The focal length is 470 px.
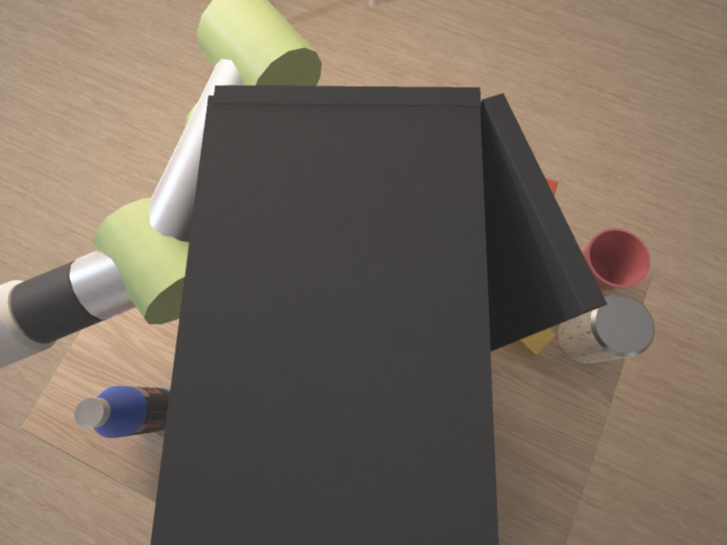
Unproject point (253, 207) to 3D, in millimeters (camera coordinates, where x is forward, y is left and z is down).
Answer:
(266, 62, -37)

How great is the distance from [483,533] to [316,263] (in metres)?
0.15

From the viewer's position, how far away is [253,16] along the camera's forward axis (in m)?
0.43

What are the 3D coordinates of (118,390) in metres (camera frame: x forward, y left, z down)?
(0.528, 0.274, 0.132)

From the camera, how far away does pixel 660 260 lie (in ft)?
4.68

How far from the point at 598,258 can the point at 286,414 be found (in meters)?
0.58

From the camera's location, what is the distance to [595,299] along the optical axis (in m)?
0.25

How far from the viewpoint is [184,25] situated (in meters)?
1.69

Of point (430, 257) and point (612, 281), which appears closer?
point (430, 257)

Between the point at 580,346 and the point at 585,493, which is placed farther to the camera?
the point at 585,493

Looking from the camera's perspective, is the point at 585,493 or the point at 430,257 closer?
the point at 430,257

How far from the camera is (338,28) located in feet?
5.48

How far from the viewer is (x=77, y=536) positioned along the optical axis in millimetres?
1264

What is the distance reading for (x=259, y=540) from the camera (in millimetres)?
222

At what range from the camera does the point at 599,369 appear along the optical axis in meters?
0.64

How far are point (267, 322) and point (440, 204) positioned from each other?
0.374 feet

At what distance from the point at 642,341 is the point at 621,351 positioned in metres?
0.03

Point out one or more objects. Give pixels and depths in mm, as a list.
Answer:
- can [608,331]: 548 mm
- cup [617,259]: 649 mm
- bottle [124,411]: 514 mm
